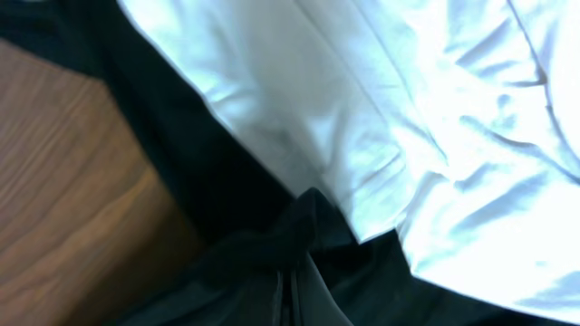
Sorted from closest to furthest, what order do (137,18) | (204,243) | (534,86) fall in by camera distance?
(534,86), (137,18), (204,243)

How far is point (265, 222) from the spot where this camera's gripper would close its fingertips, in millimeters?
93

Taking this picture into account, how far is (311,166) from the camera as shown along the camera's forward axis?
6.40 inches

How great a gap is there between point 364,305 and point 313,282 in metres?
0.135

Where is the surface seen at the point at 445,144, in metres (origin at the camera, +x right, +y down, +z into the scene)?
(0.080, -0.009, 0.149)

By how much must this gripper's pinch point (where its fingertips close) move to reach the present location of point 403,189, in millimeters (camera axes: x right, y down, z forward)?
(55, -22, 43)

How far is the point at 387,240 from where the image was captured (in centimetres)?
17.3

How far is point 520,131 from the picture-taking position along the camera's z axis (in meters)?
0.139

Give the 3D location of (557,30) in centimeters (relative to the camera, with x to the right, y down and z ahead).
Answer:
(10.9, -5.3, 11.7)

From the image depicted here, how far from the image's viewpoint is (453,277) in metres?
0.159

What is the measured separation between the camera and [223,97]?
16.8cm

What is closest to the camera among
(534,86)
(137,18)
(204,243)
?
(534,86)

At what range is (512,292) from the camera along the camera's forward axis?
15.6cm

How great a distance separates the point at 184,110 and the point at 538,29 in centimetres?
17.8

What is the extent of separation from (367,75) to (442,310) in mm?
146

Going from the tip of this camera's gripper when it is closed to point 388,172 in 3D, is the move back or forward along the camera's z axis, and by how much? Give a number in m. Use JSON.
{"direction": "forward", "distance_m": 0.043}

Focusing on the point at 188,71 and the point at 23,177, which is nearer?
the point at 188,71

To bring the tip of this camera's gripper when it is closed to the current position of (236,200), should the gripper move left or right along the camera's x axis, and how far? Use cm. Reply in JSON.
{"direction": "left", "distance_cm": 3.3}

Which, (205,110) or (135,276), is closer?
(205,110)

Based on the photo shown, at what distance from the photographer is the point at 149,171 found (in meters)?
0.206

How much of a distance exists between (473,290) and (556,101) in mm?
103

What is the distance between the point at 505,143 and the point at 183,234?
0.666ft

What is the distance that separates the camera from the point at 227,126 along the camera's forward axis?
0.562ft

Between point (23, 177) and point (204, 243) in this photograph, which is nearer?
point (204, 243)

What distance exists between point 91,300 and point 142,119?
17.0cm

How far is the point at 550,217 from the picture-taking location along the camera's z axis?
14.0 cm

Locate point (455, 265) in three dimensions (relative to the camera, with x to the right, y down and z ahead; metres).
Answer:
(0.090, 0.056, 0.156)
